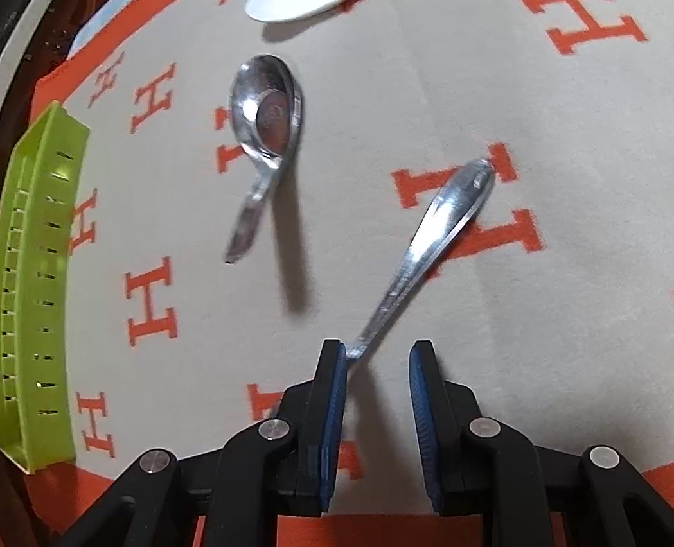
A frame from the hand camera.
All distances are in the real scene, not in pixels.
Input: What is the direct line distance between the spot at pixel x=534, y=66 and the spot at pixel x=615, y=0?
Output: Estimated: 6.5 cm.
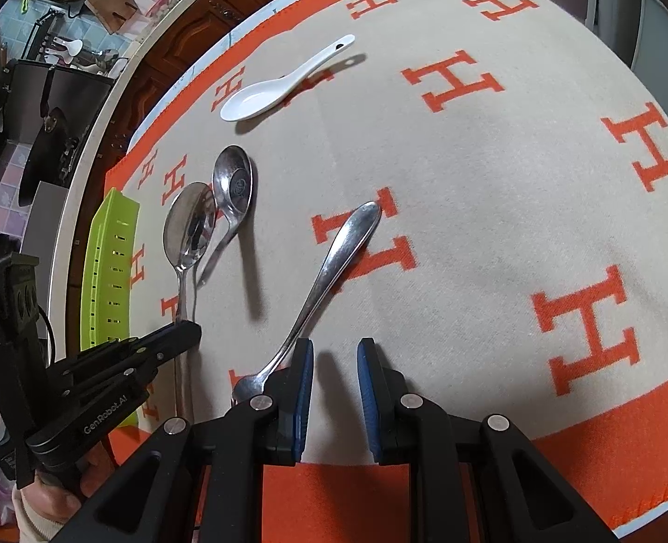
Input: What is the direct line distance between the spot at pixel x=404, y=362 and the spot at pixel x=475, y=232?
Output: Estimated: 6.5 cm.
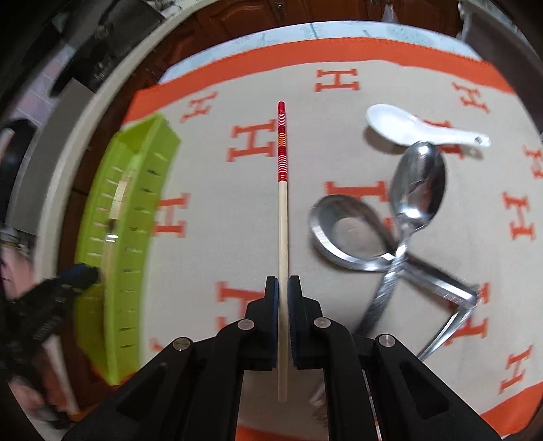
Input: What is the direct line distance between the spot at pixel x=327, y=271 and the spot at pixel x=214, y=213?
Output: Estimated: 10.4 cm.
